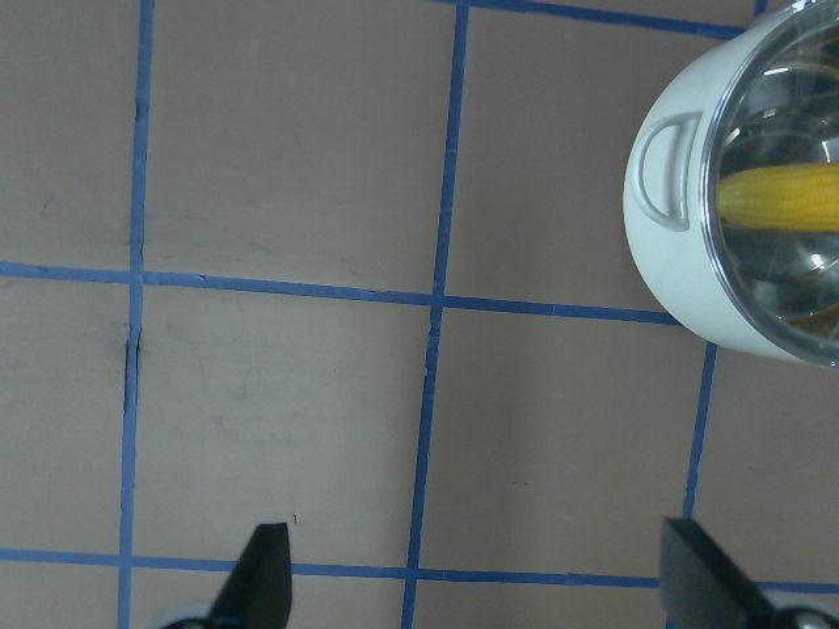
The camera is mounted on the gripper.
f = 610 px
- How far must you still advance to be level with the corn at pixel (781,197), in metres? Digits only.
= 0.275
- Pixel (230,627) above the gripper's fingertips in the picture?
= No.
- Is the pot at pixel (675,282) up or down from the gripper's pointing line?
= up
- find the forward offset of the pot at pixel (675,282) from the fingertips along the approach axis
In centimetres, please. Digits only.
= 27.7
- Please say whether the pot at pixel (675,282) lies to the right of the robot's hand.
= Yes.
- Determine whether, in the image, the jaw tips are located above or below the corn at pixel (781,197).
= Below.
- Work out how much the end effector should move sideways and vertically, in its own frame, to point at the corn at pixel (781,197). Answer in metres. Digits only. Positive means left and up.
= [-0.238, 0.113]
